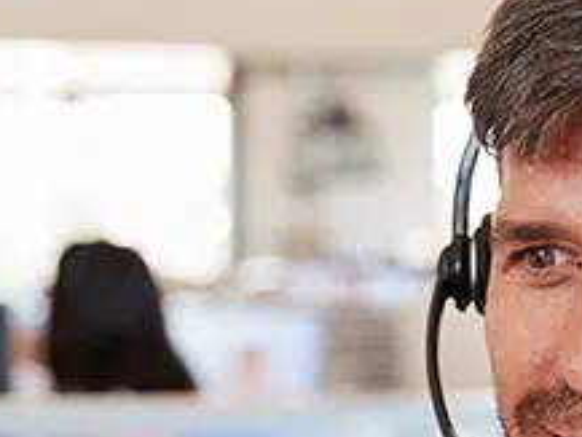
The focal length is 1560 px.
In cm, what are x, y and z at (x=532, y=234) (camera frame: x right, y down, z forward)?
(13, 1, 86)

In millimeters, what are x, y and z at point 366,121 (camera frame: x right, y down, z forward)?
(619, -792, 12806)

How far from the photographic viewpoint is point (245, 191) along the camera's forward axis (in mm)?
12871

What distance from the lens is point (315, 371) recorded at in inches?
237

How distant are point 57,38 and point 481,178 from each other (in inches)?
338

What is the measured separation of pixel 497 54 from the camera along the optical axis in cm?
85

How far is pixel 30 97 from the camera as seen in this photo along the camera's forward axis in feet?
42.9

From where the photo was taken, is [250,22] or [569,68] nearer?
[569,68]

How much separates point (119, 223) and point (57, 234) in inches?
21.4

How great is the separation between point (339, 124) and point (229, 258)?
1501 millimetres

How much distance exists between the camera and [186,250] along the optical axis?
13282mm

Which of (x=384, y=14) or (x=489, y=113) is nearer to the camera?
(x=489, y=113)

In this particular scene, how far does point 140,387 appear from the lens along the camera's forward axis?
3.56 metres

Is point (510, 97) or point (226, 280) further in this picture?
point (226, 280)

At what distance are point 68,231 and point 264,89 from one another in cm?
209

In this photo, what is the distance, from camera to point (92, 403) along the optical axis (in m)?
2.32

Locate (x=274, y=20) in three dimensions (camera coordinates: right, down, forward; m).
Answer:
(-0.10, -1.24, 9.84)

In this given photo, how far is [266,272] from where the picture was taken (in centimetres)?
1157

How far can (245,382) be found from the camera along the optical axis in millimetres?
3309

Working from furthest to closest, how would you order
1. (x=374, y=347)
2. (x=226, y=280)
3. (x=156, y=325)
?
(x=226, y=280) > (x=374, y=347) > (x=156, y=325)

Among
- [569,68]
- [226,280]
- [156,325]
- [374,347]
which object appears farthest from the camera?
[226,280]

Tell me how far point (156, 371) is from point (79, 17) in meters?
6.14

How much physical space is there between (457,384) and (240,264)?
7213 millimetres
